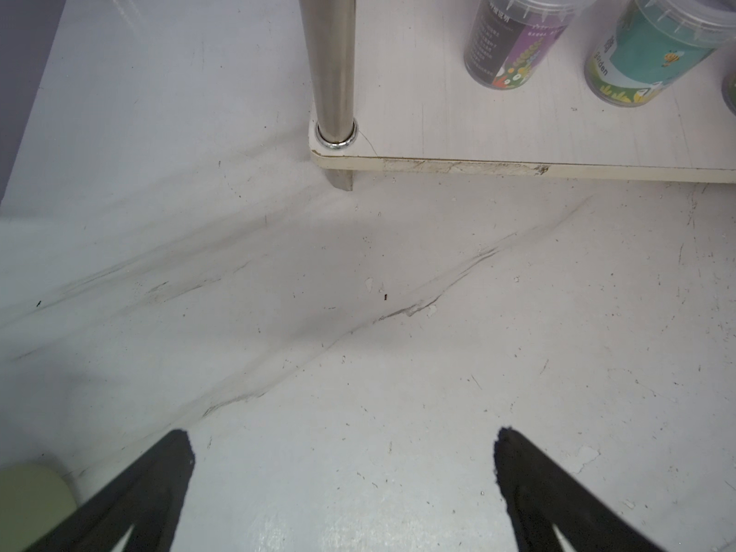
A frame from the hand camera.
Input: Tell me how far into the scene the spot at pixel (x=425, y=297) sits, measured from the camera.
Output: 26.3 cm
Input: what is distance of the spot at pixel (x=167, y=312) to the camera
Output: 25.0 cm
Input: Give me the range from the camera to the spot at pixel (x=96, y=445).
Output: 22.4 cm
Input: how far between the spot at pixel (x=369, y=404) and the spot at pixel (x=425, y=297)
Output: 9.2 cm
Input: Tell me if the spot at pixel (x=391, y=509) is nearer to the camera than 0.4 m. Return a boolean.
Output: true
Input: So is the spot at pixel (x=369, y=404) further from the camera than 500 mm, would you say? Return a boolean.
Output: false
